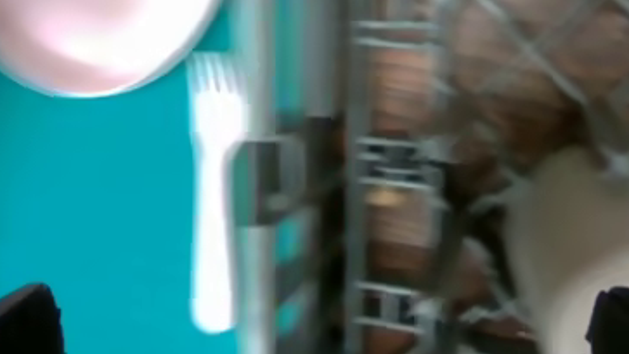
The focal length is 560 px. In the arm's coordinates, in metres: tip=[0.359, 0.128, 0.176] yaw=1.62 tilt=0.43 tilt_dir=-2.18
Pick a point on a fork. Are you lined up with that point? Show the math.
Fork: pixel (220, 113)
Going straight down, the gripper lands at: (459, 126)
Gap right in the picture: about -0.121 m
Gap up in the picture: about -0.002 m
Picture right, in the arm's axes = (cos(yaw), sin(yaw)) = (cos(1.62), sin(1.62)) = (-0.049, 0.999)
Picture up, in the arm's axes = (-sin(yaw), cos(yaw)) = (-0.999, -0.049)
Move = gap right * picture right + gap up * picture up = -0.121 * (-0.049, 0.999) + (-0.002) * (-0.999, -0.049) = (0.008, -0.121) m
Target = tip + move = (0.359, 0.128) + (0.008, -0.121) = (0.367, 0.007) m
Length of the move = sqrt(0.008^2 + (-0.121)^2) = 0.121 m
Lined up (within 0.02 m)? 0.121 >= 0.02, so no
